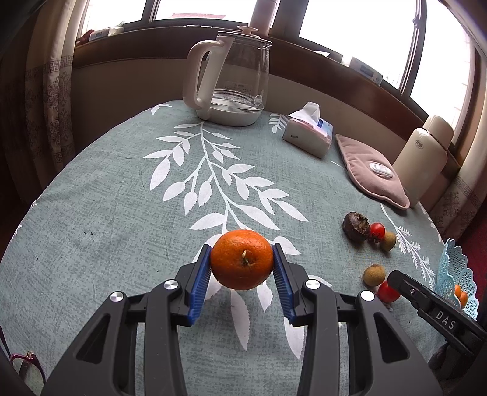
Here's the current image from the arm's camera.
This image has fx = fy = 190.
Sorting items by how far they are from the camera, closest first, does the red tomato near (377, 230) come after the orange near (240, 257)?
Yes
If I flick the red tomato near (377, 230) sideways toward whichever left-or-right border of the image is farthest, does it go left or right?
Left
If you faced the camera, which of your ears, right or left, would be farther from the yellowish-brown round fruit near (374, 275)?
Right
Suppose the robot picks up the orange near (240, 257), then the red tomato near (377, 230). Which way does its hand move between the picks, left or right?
Right
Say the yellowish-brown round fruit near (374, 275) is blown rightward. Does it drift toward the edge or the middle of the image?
The edge
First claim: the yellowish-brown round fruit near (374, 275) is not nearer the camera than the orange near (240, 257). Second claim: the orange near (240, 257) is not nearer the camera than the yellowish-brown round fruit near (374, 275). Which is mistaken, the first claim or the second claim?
The second claim
